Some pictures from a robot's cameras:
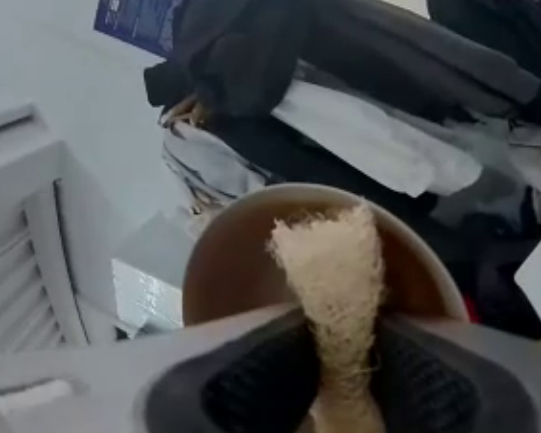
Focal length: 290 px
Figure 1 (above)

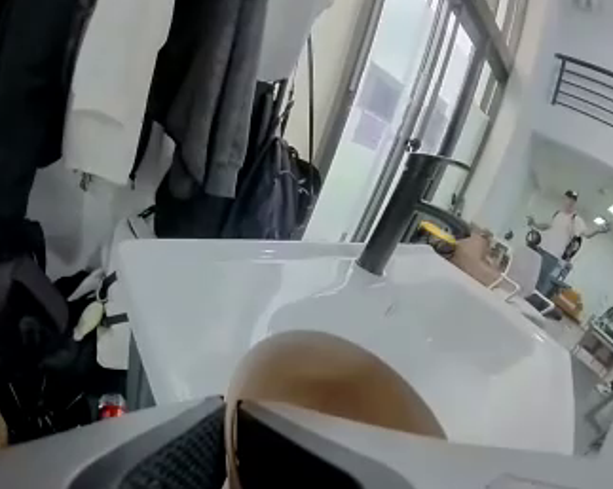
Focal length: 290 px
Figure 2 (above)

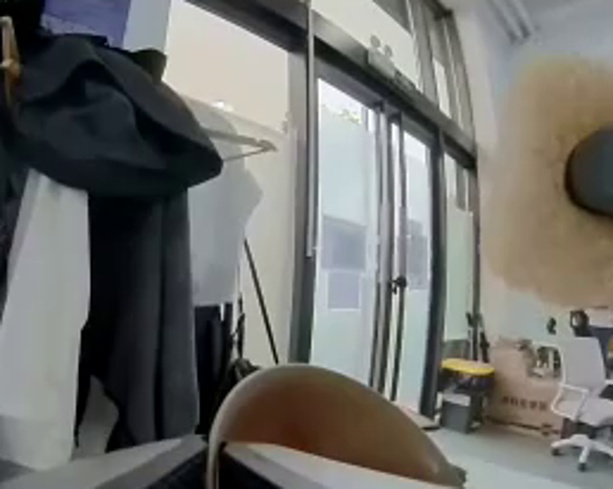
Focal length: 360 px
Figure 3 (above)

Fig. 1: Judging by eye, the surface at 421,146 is 20.2 inches from the camera.
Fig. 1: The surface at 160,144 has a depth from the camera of 48.8 inches.
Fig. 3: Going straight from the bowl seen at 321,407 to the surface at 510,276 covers 166.5 inches.
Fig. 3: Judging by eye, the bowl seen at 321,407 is 5.7 inches from the camera.
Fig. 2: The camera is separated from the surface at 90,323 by 23.9 inches.
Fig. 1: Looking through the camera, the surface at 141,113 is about 46.9 inches away.
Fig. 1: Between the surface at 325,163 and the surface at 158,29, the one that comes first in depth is the surface at 325,163.
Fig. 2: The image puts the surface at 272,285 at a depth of 11.6 inches.
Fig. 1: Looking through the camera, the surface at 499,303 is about 25.8 inches away.
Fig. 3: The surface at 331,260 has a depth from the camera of 84.5 inches.
